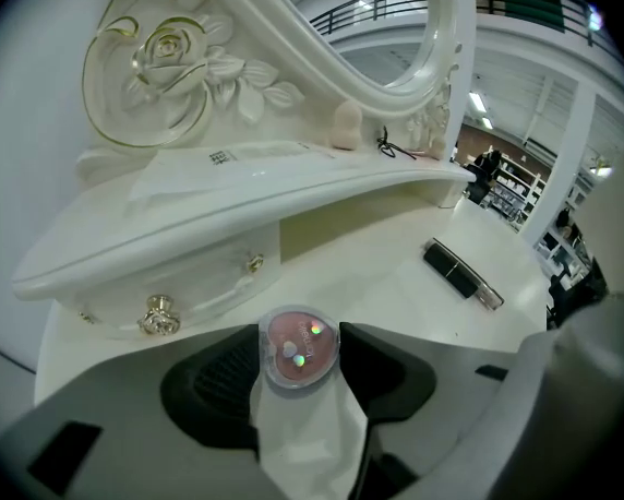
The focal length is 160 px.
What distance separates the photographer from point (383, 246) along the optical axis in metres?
0.202

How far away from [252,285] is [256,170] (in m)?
0.084

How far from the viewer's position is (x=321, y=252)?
18.1 cm

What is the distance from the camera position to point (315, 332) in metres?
0.111

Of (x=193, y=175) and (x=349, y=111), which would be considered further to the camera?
(x=349, y=111)

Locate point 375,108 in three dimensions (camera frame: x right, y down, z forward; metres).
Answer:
(0.098, -0.205, 0.188)

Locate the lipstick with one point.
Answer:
(455, 270)

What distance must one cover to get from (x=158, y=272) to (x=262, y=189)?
0.070 m

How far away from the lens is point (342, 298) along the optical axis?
0.144m

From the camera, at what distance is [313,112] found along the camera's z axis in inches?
6.43

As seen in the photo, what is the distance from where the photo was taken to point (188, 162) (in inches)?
3.65

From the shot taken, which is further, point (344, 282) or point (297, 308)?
point (344, 282)

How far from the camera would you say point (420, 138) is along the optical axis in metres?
0.303

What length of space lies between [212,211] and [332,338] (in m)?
0.117

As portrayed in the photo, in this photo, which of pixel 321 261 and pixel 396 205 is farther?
pixel 396 205

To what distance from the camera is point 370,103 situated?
0.582 ft

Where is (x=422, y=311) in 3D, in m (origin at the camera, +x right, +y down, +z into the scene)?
(0.107, 0.060, 0.140)

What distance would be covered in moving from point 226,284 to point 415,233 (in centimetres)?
25.9

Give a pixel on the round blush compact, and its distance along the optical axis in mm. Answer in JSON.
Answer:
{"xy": [298, 353], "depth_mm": 94}
